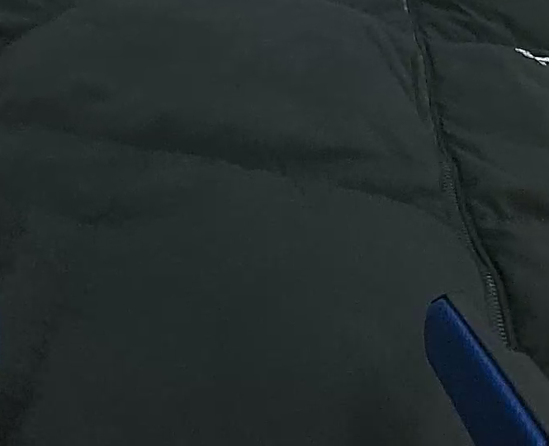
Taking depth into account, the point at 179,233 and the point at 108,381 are 0.063 m apart.
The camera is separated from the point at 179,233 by 0.184 m.
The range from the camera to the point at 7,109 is 0.202 m.
